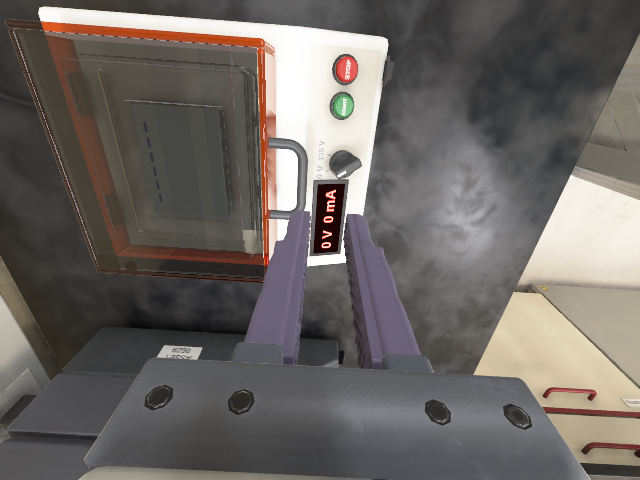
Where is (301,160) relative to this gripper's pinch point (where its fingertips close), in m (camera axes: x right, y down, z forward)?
(-0.019, -0.053, 0.056)

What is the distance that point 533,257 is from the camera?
137.2 cm

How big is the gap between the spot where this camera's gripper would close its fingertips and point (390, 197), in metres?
0.194

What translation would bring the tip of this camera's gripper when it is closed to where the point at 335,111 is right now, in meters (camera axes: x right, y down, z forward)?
(0.009, -0.101, 0.076)

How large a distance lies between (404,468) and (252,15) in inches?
13.03

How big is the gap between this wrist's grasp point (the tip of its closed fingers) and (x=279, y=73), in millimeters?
144

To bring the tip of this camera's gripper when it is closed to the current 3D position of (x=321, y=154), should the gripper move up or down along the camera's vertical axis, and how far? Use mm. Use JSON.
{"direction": "up", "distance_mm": 70}

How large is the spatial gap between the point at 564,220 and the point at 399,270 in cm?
133.2

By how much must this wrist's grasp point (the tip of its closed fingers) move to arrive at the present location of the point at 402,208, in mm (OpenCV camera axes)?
(95, -30, 179)

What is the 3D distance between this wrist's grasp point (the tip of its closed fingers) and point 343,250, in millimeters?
158

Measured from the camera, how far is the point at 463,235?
36.3cm

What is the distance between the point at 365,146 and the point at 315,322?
275 millimetres

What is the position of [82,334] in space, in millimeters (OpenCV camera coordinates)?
(-379, 151, 458)

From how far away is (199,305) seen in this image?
425 mm

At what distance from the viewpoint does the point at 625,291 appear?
55.43 inches

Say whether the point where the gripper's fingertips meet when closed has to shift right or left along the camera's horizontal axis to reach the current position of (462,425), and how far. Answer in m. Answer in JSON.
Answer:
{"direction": "right", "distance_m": 0.022}

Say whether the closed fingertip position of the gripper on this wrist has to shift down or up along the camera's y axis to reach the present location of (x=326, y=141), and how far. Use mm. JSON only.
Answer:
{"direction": "up", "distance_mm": 81}

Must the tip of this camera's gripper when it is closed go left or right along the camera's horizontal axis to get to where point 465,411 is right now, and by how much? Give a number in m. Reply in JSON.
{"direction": "right", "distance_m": 0.023}

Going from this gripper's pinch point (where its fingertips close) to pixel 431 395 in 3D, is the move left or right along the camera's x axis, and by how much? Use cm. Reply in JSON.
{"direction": "right", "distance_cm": 1.8}

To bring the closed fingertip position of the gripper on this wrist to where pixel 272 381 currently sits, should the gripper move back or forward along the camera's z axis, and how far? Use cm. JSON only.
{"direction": "back", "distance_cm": 11.1}
